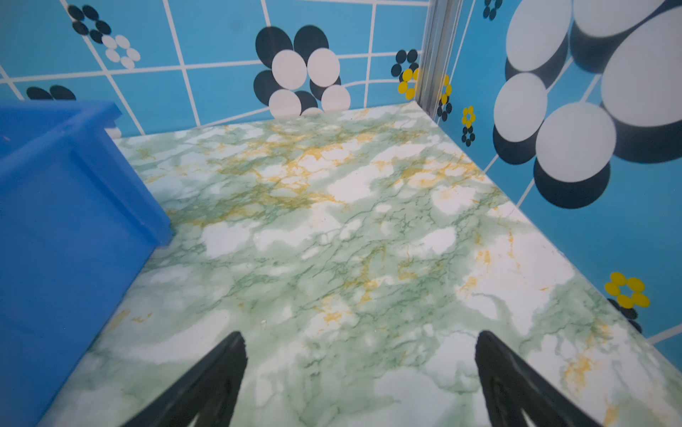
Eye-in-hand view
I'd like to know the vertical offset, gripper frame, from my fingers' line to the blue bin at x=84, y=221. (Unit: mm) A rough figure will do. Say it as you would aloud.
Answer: Up by ten millimetres
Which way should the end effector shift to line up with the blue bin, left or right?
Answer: Left
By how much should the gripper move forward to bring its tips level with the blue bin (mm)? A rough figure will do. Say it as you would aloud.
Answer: Seventy-seven millimetres
